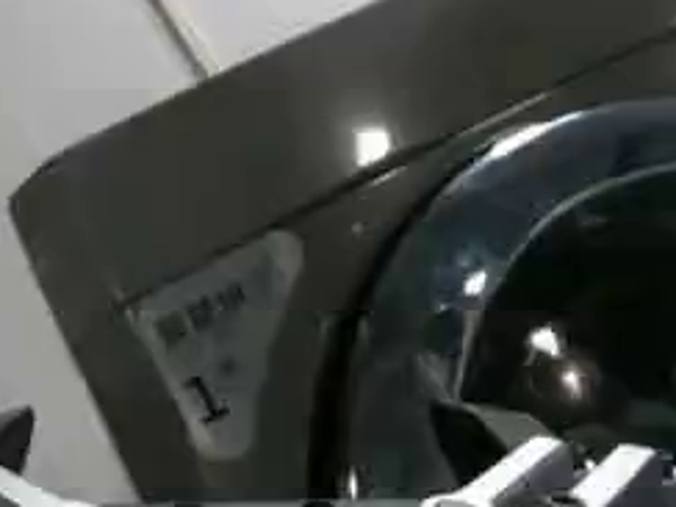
estimated depth of pixel <228, 444> (mm) = 568
range pixel <51, 372> to pixel <425, 475> (mm) = 861
distance from camera to pixel <137, 120> (mm) = 654
greater camera distance (pixel <29, 347>, pixel <181, 267>) = pixel <29, 347>
camera-nearest of pixel <78, 292> and pixel <51, 372> = pixel <78, 292>
pixel <425, 475> depth value (mm) = 564
Euclidean distance pixel <228, 444> to pixel <181, 267> (mm) = 124
